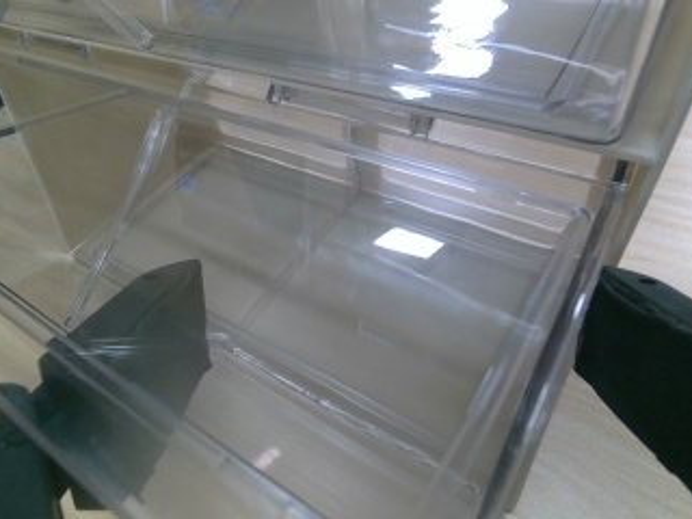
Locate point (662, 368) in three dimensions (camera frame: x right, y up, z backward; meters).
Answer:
(0.051, -0.018, -0.075)

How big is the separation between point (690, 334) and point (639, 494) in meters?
0.127

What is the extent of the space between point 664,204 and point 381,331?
6.68 inches

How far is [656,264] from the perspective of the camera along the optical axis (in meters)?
0.224

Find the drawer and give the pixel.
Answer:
(349, 284)

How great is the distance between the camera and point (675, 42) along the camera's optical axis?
7.8 cm

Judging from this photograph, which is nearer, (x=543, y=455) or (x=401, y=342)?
(x=543, y=455)

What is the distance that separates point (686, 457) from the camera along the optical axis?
0.071m

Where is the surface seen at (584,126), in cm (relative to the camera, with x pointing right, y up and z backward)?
(4.4, 2.4, -8.6)

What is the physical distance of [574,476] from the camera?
16.8cm

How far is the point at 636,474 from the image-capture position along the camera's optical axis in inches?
6.53

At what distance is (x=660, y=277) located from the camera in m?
0.218

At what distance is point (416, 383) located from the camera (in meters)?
0.201

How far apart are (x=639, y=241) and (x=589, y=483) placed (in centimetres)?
12.9

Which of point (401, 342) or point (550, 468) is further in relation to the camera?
point (401, 342)

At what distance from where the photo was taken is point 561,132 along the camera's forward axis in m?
0.081
